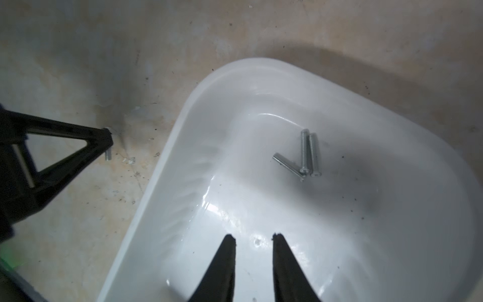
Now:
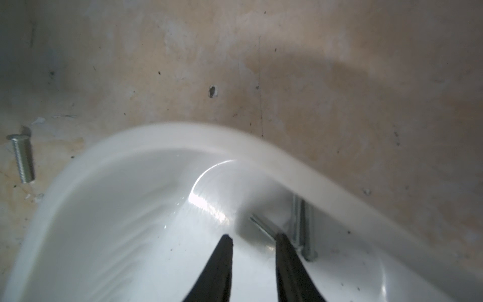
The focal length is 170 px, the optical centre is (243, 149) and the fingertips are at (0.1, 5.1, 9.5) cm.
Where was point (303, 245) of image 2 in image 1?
[309, 169]
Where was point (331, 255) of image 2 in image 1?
[331, 176]
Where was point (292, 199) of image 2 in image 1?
[301, 137]
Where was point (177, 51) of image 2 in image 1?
[223, 55]
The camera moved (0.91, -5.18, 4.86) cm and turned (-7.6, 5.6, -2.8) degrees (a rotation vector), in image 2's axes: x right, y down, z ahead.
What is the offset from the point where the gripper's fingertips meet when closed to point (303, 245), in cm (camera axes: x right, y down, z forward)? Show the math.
Same point in image 1: (309, 169)
Lens distortion: small
Without the rotation = (309, 169) rotated by (7.6, -5.6, 2.8) degrees = (290, 149)
Shift in y = 149 - 245 = -96 px
Pixels from centre = 149 - 149 = 0 px
Depth = (focal length * move down - pixels from centre * move ahead) / shift = (170 * (-5.18) - 0 * 4.86) / (-96) = (-880.6 - 0) / (-96) = -880.6 / (-96) = 9.2 cm
Right of the camera ≈ 3.3 cm
Down from the camera ≈ 4.9 cm
Offset = (right, down, depth) - fingertips = (3.3, 4.9, 9.2) - (0.1, 5.1, 9.5) = (3.2, -0.2, -0.3) cm
Is that point where the fingertips would close? maybe
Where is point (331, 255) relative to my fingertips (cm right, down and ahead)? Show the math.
Same point in image 1: (331, 176)
Lens distortion: small
Without the rotation = (331, 176) rotated by (7.6, -5.6, 2.8) degrees = (309, 156)
Shift in y = 156 - 255 = -99 px
Pixels from centre = 156 - 149 = 7 px
Depth = (focal length * move down - pixels from centre * move ahead) / shift = (170 * (-5.18) - 7 * 4.86) / (-99) = (-880.6 - 34.02) / (-99) = -914.62 / (-99) = 9.2 cm
Right of the camera ≈ 4.8 cm
Down from the camera ≈ 5.4 cm
Offset = (right, down, depth) - fingertips = (4.8, 5.4, 9.2) - (0.1, 5.1, 9.5) = (4.7, 0.3, -0.3) cm
Is that point where the fingertips would close? maybe
